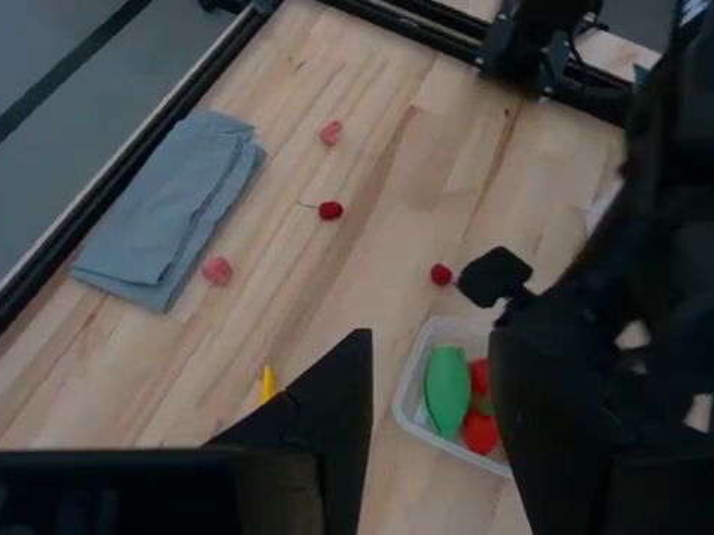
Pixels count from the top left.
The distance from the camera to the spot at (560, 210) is 61.6 cm.
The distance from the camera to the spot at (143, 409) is 48.8 cm.
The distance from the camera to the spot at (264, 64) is 68.4 cm.
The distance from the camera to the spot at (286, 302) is 54.2 cm.
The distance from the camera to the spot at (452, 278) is 56.0 cm.
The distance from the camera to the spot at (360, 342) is 9.8 cm.
